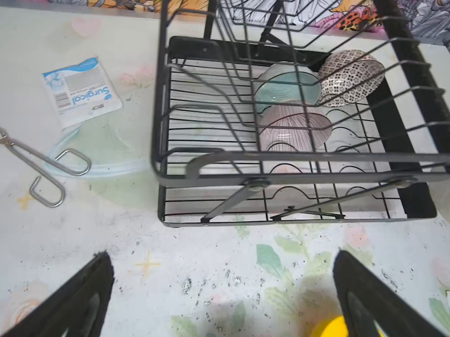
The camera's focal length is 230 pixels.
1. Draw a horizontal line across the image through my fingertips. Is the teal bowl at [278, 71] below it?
no
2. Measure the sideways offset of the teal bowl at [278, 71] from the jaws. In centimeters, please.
right by 8.4 cm
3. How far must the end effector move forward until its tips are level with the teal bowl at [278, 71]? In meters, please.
0.285 m
